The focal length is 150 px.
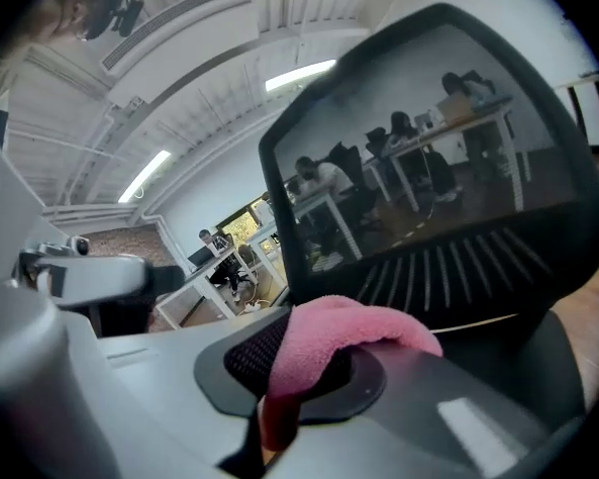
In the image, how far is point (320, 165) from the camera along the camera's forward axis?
0.738 ft

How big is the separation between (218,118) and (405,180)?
334.9 cm

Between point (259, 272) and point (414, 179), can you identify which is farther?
point (259, 272)

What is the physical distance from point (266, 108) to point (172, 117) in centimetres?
164.9

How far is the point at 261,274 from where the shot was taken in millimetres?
2706

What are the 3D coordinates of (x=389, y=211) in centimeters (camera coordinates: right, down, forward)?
(11.4, -3.5, 17.6)

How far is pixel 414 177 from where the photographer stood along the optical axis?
0.15 m

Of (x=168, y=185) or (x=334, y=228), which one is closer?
(x=334, y=228)

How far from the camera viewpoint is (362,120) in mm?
173

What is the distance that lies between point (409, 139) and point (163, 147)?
335.0 cm

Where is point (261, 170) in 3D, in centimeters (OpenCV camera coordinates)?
(-82.3, -149.3, 304.6)

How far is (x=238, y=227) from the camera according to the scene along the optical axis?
133.31 inches

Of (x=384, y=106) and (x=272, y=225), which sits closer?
(x=384, y=106)

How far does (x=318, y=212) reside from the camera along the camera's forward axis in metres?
0.23

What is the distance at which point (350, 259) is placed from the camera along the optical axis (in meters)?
0.21

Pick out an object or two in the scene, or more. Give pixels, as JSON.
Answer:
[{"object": "cloth", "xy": [343, 328]}]

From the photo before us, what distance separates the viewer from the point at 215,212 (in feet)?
10.14

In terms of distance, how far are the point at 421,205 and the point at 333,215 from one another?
117mm
